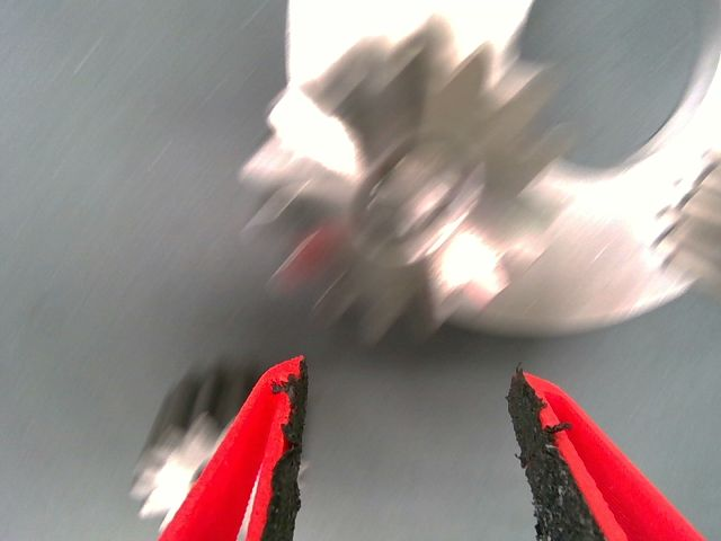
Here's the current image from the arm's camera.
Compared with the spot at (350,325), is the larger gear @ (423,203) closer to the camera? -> yep
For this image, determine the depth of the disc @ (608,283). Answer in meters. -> 0.124 m from the camera.
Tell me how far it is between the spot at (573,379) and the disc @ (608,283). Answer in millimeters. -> I get 40 mm.
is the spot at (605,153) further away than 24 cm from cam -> nope
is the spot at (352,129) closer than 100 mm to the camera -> yep
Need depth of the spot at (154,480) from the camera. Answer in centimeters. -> Its depth is about 11.4 cm.
